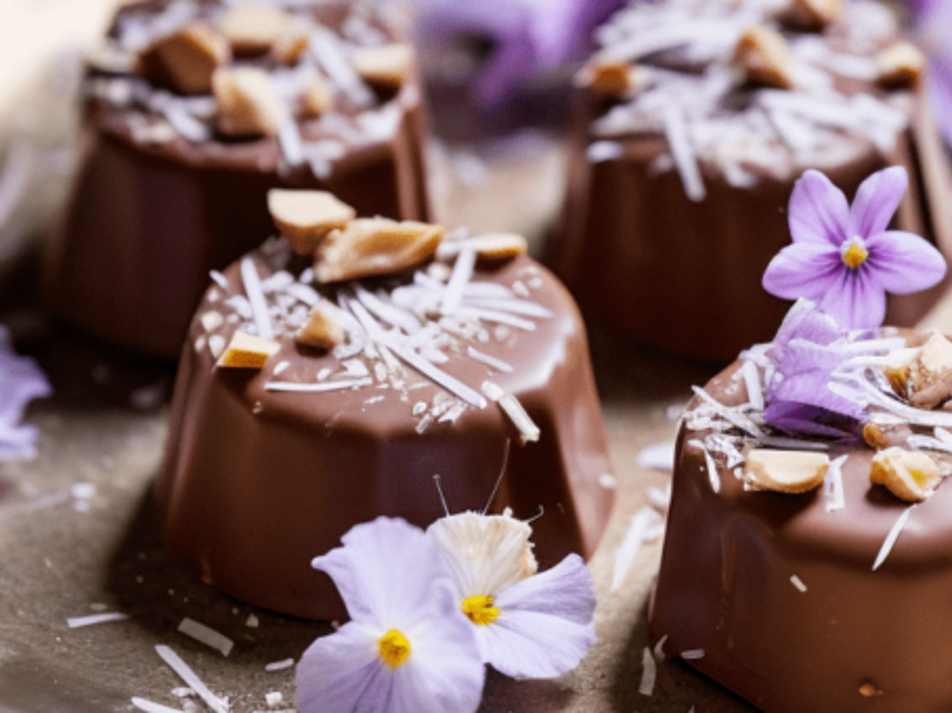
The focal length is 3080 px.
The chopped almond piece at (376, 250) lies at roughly 0.24 m from the camera.
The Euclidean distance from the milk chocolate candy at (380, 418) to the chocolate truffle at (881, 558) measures 0.04 m.
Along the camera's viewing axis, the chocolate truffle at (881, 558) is 0.21 m out.
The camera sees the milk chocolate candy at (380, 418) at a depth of 0.23 m.
